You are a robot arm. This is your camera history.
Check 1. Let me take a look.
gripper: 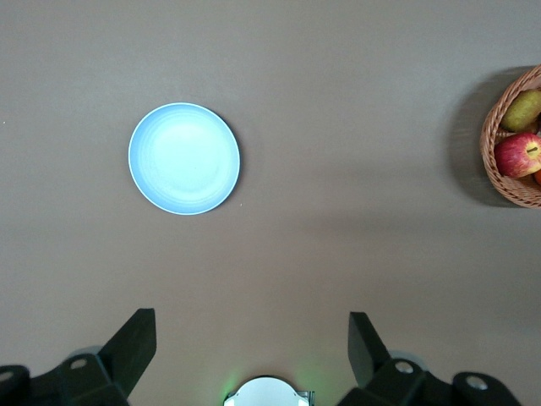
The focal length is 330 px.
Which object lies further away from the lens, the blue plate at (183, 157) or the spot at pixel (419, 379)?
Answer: the blue plate at (183, 157)
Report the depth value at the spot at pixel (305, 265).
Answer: about 0.654 m
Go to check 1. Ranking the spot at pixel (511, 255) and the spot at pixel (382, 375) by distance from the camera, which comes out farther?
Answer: the spot at pixel (511, 255)
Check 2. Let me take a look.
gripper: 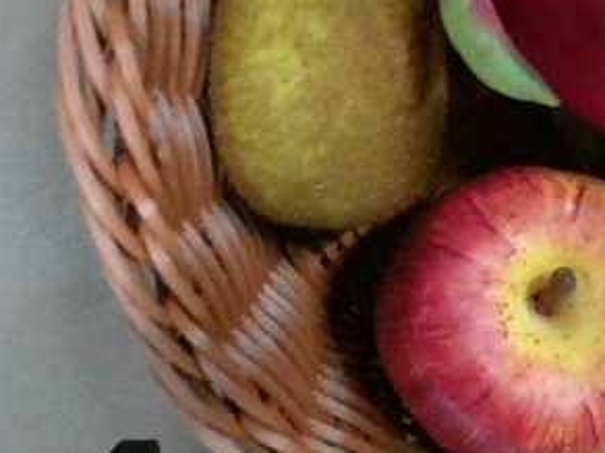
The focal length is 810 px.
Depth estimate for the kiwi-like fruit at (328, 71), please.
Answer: about 0.157 m
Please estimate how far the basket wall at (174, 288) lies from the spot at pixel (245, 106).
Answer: about 0.038 m
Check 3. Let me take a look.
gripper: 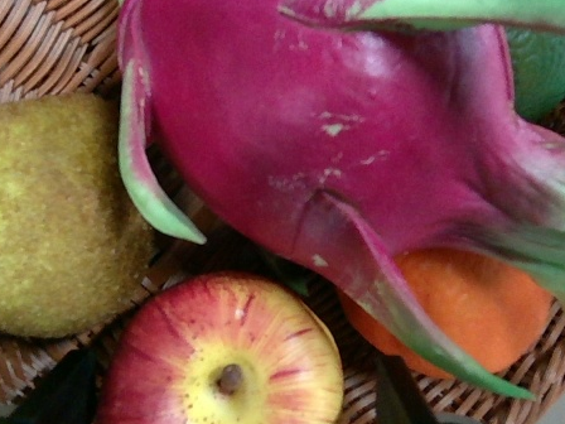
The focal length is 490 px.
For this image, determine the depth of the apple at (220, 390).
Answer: about 0.131 m
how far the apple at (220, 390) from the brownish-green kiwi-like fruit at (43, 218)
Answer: about 0.063 m
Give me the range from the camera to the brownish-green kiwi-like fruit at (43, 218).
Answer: about 0.117 m
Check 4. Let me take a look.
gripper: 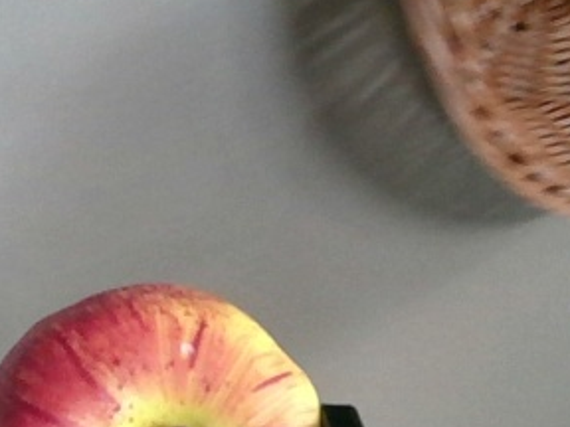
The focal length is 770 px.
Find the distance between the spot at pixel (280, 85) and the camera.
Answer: about 0.325 m
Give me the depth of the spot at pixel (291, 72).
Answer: about 0.325 m
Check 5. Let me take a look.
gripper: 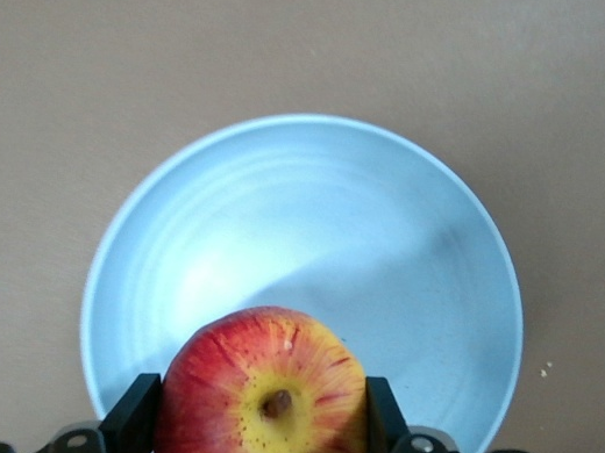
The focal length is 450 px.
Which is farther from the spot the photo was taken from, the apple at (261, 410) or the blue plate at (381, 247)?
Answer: the blue plate
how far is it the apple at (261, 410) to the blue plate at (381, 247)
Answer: about 0.116 m
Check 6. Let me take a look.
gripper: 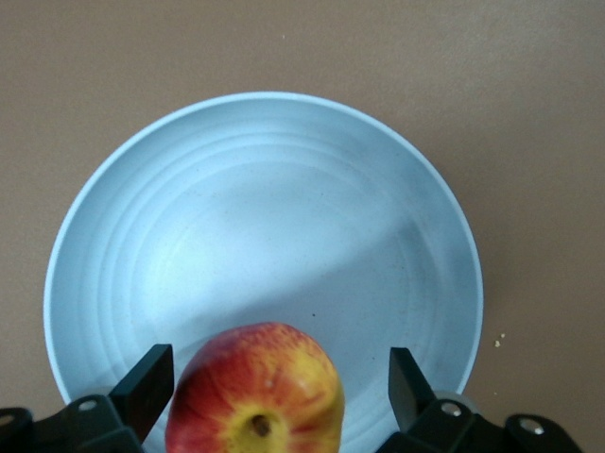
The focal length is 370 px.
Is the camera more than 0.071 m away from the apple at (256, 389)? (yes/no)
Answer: yes
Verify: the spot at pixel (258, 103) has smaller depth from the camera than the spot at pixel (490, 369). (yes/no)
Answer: yes
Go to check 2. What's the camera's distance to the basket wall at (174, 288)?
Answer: about 0.163 m
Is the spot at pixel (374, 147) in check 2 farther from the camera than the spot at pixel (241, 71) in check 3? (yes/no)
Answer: yes
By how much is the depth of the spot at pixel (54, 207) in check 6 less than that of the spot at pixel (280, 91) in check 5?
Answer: 0.044 m
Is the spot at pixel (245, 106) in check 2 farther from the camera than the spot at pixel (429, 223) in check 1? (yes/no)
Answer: no
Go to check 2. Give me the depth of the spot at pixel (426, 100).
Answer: about 0.170 m
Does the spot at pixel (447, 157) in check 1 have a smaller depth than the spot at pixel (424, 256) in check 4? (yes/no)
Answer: no
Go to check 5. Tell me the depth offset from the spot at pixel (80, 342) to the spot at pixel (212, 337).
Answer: about -0.088 m
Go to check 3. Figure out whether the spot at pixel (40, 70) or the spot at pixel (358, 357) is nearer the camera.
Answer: the spot at pixel (40, 70)
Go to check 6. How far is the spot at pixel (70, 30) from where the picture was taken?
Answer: about 0.175 m
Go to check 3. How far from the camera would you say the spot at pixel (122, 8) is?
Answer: about 0.124 m
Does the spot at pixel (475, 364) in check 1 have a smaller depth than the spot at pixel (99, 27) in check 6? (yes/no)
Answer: no
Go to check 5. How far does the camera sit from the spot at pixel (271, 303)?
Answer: about 0.223 m
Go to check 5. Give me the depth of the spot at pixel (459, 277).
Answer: about 0.219 m
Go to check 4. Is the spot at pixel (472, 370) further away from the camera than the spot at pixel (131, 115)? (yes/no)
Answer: yes
